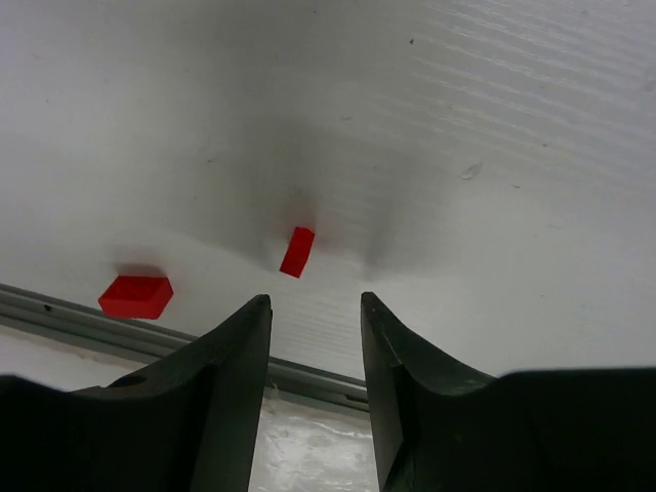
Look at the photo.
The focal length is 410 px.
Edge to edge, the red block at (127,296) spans 18 mm.
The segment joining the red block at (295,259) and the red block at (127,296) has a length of 76 mm.
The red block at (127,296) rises 16 mm from the table.
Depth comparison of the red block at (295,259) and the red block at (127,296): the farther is the red block at (127,296).
